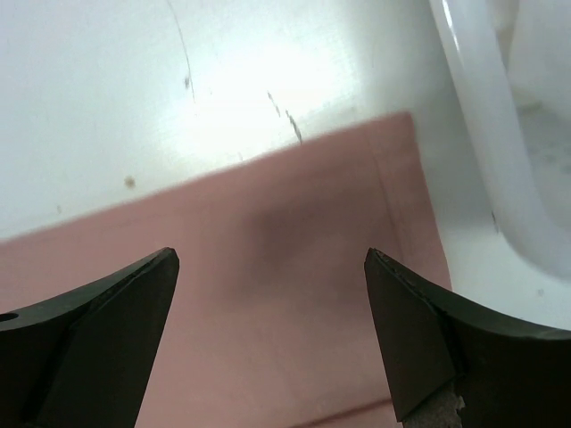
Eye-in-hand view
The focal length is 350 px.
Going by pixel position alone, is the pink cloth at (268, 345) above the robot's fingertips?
No.
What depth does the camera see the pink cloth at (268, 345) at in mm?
243 mm.
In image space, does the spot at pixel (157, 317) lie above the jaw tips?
No.
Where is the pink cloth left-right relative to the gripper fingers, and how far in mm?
Left: 5 mm.
